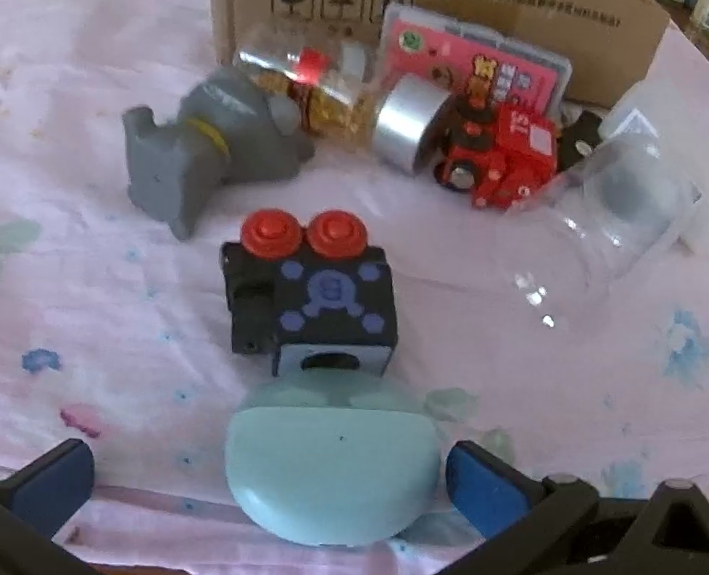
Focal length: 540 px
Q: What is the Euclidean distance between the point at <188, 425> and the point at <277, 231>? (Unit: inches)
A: 2.6 inches
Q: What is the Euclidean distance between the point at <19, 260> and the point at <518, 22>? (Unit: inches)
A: 10.2 inches
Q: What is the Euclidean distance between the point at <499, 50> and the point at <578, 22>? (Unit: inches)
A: 2.8 inches
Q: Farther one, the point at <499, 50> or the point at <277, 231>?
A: The point at <499, 50>
